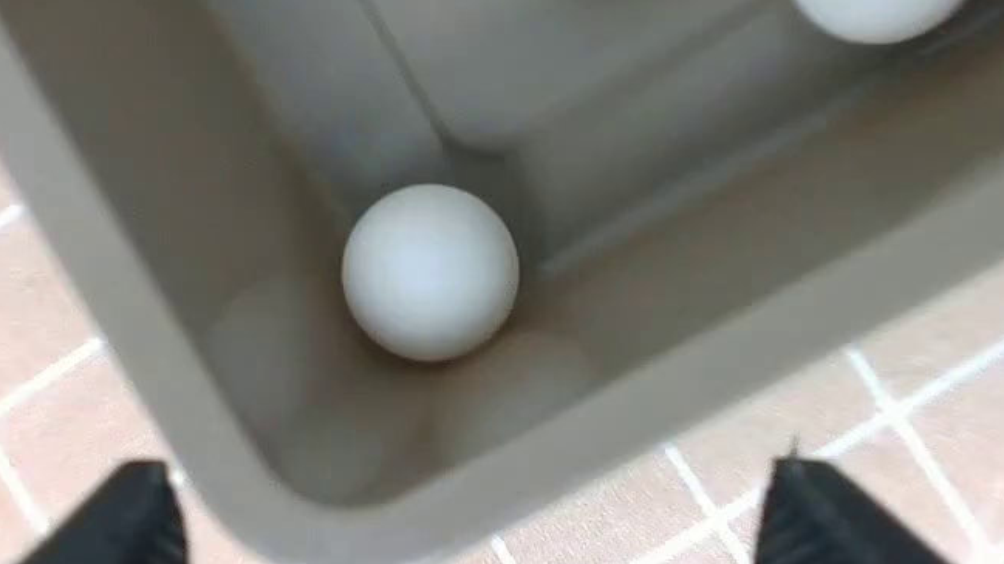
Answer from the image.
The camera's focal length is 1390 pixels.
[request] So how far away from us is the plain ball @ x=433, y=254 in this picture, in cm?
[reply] 30 cm.
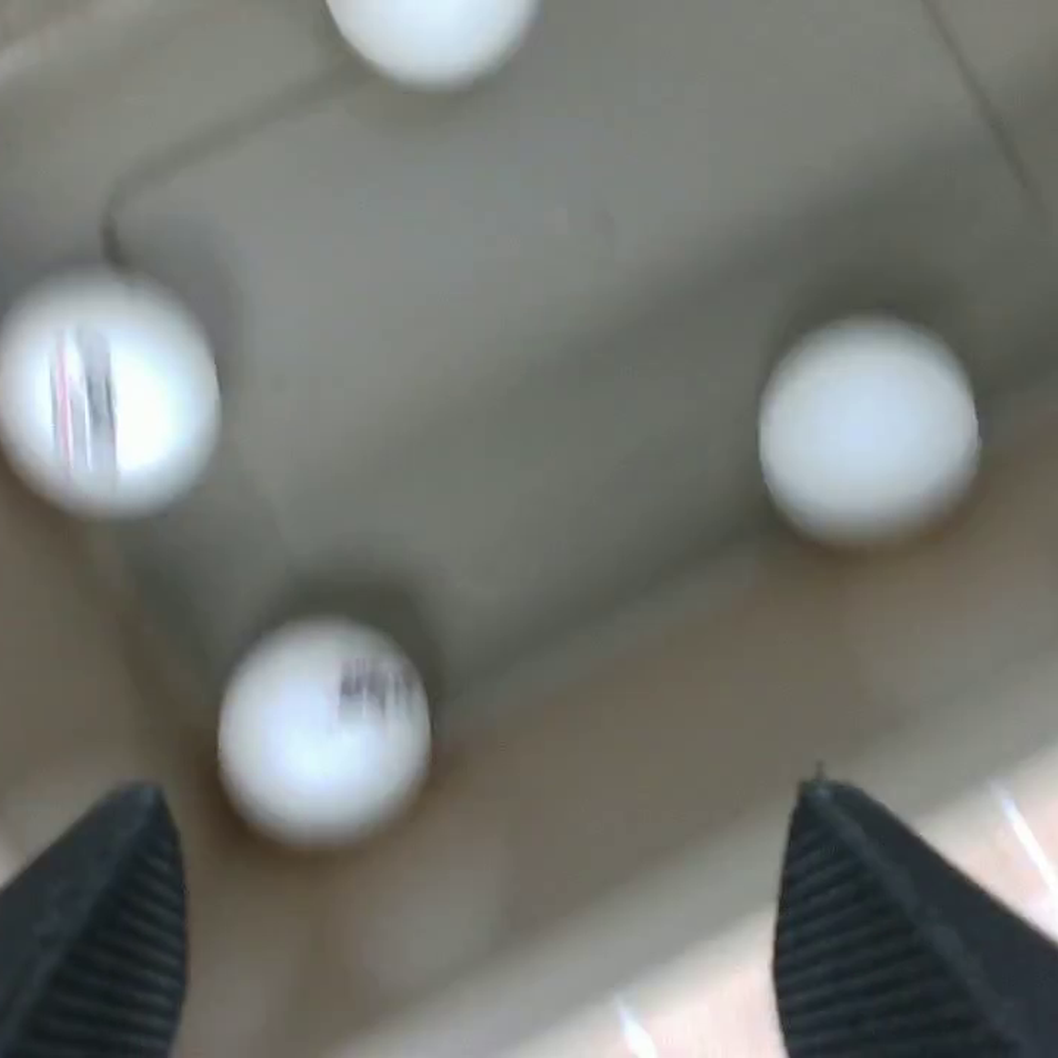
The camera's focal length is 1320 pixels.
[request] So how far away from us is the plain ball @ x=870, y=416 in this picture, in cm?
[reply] 25 cm.
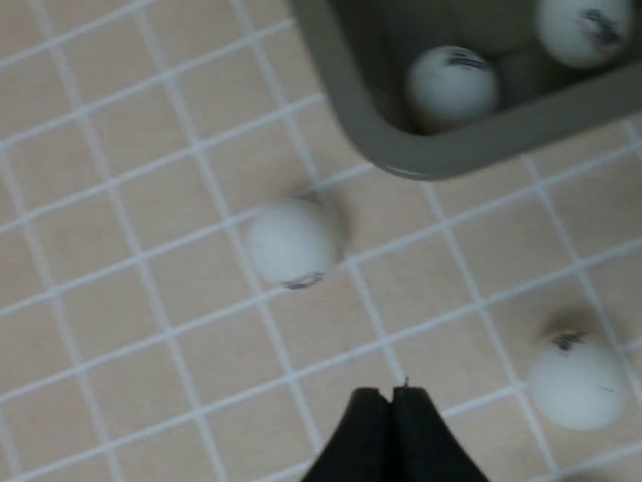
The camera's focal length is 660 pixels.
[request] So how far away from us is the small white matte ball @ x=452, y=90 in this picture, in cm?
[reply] 27 cm.
